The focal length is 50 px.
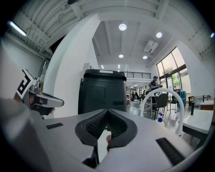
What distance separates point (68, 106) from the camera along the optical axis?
304 mm

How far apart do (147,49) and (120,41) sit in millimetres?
2745

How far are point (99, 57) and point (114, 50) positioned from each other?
205.5cm

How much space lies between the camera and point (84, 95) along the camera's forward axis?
19.54 inches

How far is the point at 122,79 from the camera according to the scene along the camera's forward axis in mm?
565

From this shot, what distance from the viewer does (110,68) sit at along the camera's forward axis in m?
6.352

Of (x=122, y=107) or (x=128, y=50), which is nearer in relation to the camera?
(x=122, y=107)

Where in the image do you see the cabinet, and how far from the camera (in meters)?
[102, 90], 0.499 meters

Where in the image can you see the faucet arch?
[162,90]

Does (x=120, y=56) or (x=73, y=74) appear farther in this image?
(x=120, y=56)

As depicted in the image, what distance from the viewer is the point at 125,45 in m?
4.106

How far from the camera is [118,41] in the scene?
3.793 meters

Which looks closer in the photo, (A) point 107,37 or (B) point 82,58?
(B) point 82,58

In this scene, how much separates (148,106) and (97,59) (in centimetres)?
688.2

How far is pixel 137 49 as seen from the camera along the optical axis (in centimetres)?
416.0

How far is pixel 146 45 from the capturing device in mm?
3278

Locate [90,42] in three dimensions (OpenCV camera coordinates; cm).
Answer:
(-23.7, -59.1, 56.1)

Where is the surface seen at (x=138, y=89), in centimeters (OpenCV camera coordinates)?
(383.2, 60.1, 578.7)

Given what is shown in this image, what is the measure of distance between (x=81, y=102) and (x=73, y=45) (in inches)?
21.45
